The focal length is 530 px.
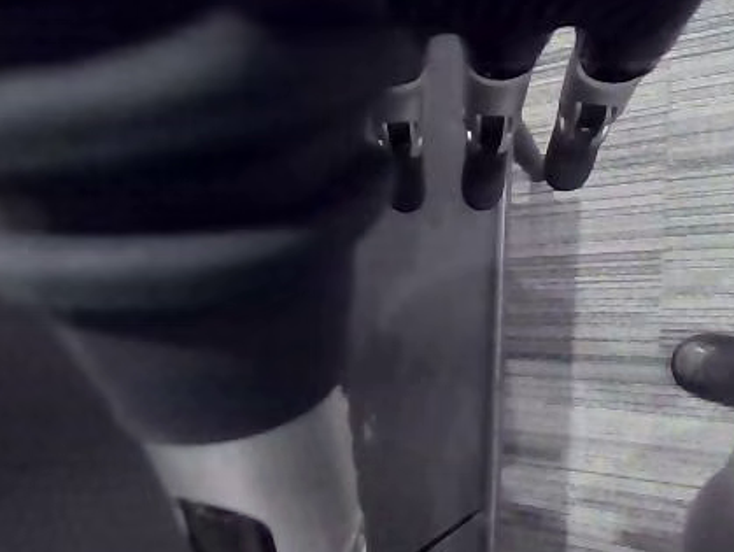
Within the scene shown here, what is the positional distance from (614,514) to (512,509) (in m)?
0.113

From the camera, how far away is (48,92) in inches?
1.79

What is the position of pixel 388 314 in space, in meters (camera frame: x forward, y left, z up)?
(0.257, -0.011, -0.019)

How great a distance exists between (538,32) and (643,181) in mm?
548

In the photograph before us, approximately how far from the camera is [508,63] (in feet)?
0.365

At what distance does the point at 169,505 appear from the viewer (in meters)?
0.150

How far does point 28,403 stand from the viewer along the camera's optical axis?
0.396ft

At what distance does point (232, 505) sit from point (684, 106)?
63.8cm

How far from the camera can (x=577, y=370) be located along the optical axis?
565 millimetres

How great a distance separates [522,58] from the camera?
11.0cm

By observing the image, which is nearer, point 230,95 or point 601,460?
point 230,95

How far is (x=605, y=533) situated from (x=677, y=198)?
1.191 feet

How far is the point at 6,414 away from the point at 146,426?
0.082 meters

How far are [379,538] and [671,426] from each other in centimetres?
40.2

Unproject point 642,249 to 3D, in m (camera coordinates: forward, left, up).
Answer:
(0.549, -0.295, 0.029)

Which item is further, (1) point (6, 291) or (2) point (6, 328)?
(2) point (6, 328)

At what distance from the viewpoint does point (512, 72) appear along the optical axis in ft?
0.400

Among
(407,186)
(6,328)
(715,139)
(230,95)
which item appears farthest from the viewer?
(715,139)

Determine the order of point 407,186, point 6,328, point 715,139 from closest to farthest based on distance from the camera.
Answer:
point 6,328, point 407,186, point 715,139

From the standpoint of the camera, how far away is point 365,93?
2.37 inches

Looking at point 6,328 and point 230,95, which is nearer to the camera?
point 230,95

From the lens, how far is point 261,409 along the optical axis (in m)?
0.057

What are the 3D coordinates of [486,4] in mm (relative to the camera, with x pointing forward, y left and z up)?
(80, -18, 39)
